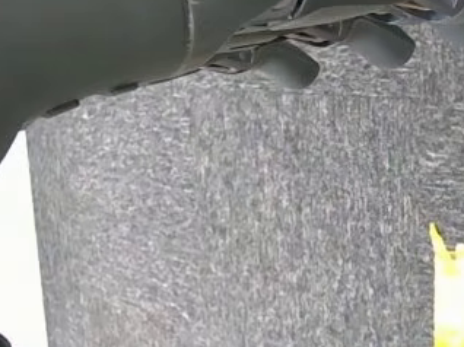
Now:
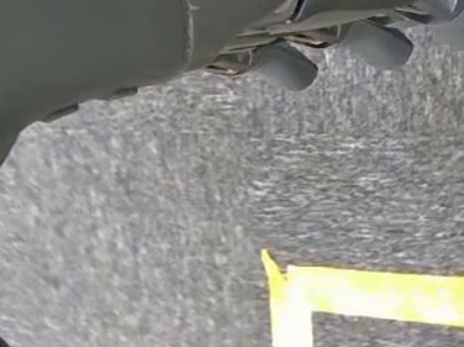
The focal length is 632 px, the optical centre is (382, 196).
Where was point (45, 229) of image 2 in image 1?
[215, 179]
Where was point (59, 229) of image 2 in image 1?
[227, 180]
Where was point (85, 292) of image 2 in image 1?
[248, 243]
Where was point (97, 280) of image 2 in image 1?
[260, 234]
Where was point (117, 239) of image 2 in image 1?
[282, 196]
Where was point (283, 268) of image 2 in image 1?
[451, 246]
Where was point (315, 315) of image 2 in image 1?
out of view
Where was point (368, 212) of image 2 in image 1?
out of view
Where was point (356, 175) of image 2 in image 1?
out of view
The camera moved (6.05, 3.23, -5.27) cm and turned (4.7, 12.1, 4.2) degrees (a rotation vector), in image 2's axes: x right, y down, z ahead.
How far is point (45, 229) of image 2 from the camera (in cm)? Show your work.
In image 1: (215, 179)
Lens distortion: small
Corrected for the turn = (215, 179) rotated by (-4.7, -12.1, -4.2) degrees = (62, 250)
Disparity in y = 250 − 229 = 21 px
Pixels from centre = 250 − 196 = 54 px
Depth = (focal length × move down − pixels from centre × move ahead) / disparity = (632 × 3.23 − 54 × (-5.27)) / 21 = (2041.36 − (-284.58)) / 21 = 2325.94 / 21 = 110.8 cm
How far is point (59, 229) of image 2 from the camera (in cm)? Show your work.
In image 1: (227, 180)
Lens distortion: small
Corrected for the turn = (227, 180) rotated by (-4.7, -12.1, -4.2) degrees = (76, 250)
Disparity in y = 250 − 229 = 21 px
Pixels from centre = 250 − 196 = 54 px
Depth = (focal length × move down − pixels from centre × move ahead) / disparity = (632 × 3.23 − 54 × (-5.27)) / 21 = (2041.36 − (-284.58)) / 21 = 2325.94 / 21 = 110.8 cm
